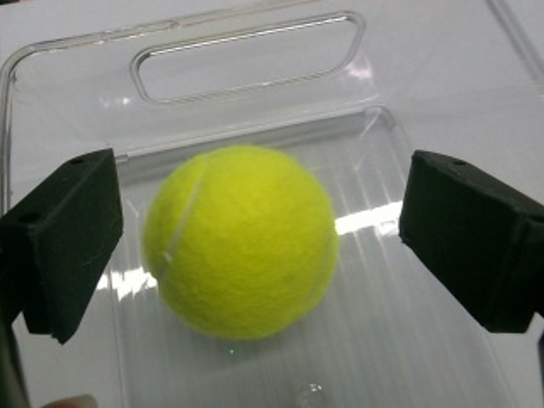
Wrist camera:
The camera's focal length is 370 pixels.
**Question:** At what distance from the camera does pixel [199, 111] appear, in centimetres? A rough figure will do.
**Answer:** 19 cm.

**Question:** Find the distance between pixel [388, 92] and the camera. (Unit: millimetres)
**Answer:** 200 mm.

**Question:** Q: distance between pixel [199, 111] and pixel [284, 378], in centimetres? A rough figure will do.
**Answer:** 13 cm.

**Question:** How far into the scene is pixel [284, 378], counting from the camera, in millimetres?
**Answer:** 148 mm.

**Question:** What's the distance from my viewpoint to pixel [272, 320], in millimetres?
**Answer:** 110 mm.

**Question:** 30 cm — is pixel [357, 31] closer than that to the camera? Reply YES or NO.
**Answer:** YES.

